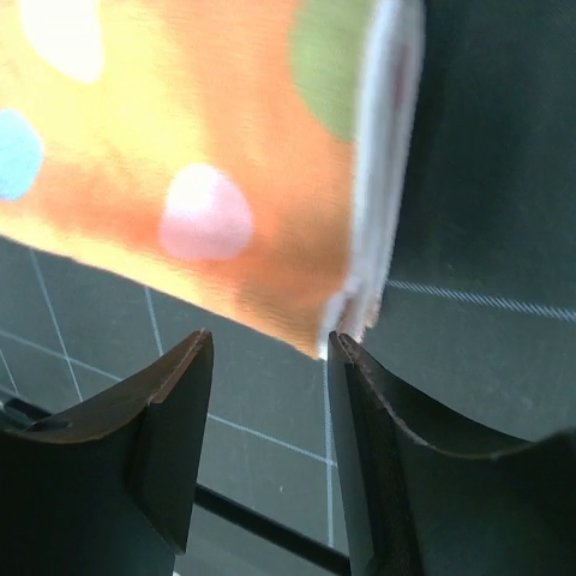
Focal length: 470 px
[request] Is the towel seen at <207, 150> right of the gripper or left of it?
1: right
2: left
[reply] 2
[request] How far away along the pointing direction is the towel seen at <207, 150> from the gripper fingertips?
1: 2.6 inches
2: 4.0 inches
[reply] 1
